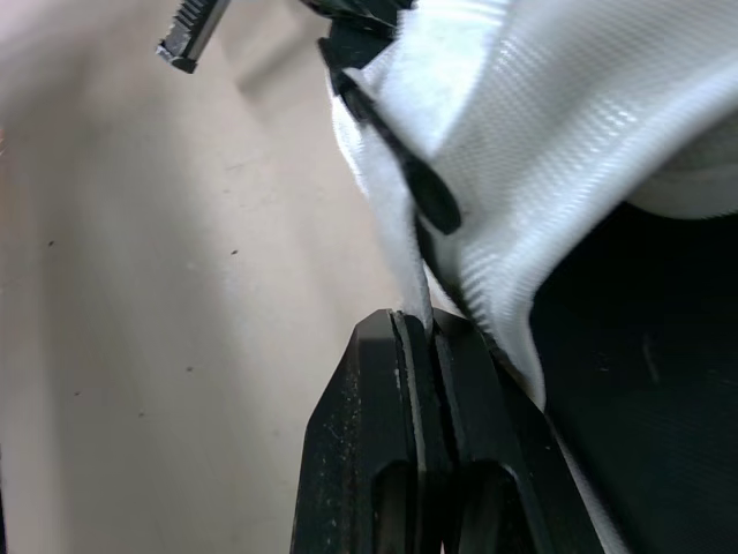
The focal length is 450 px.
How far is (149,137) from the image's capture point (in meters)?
0.21

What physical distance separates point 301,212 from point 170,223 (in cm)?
6.1

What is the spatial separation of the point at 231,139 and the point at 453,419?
0.17m

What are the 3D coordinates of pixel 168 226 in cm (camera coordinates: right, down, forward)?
(-8.3, -2.1, 18.3)

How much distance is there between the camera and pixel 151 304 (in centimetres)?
17.3

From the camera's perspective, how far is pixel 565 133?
6.0 centimetres

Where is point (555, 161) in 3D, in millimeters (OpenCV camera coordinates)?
(25, -16, 61)

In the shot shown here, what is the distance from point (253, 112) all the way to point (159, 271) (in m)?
0.08

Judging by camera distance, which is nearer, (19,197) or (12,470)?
(12,470)

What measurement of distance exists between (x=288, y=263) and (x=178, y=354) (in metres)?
0.05

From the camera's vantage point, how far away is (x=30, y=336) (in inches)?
7.49

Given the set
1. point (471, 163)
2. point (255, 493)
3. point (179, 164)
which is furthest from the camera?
point (179, 164)

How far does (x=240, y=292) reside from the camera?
0.16 meters

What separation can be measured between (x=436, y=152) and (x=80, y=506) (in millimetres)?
173

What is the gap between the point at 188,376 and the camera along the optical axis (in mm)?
156

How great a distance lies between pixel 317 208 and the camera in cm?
16.2

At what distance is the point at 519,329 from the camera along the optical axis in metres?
0.07

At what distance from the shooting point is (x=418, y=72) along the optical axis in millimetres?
67

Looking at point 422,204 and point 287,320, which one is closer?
point 422,204

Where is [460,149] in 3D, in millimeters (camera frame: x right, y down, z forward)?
(13, -18, 63)

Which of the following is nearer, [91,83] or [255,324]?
[255,324]

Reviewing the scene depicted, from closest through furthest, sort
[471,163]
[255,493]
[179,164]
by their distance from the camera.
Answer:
1. [471,163]
2. [255,493]
3. [179,164]
